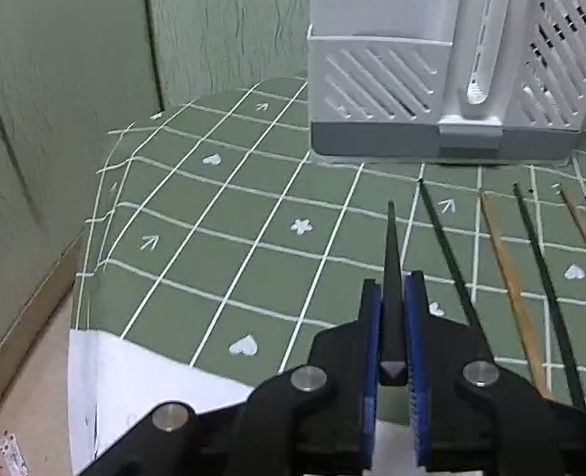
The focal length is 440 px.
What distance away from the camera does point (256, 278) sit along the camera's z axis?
27.9cm

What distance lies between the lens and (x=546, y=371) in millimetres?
211

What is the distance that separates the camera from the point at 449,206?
314 mm

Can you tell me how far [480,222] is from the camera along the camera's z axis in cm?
29.9

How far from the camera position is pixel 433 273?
0.270 metres

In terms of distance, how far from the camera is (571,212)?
29.9 centimetres

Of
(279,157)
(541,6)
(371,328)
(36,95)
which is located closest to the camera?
(371,328)

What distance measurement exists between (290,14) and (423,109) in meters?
0.571

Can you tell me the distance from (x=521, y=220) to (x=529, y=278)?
0.192 feet

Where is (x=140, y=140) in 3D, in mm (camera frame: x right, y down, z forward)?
(-145, -85, 388)

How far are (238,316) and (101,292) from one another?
98mm

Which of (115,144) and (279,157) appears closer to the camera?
(279,157)

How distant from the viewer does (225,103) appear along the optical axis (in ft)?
1.439

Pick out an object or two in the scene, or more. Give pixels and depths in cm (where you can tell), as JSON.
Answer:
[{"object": "white holder", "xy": [445, 54], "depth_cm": 28.1}, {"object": "dark chopstick", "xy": [392, 240]}, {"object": "green checked cloth", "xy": [245, 226], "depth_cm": 31.1}]

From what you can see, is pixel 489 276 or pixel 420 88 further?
pixel 420 88

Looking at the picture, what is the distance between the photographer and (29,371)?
73.0 cm

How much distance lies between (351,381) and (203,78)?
3.170 feet

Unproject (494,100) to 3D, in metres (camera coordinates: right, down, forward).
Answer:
(0.157, -0.108, 0.308)
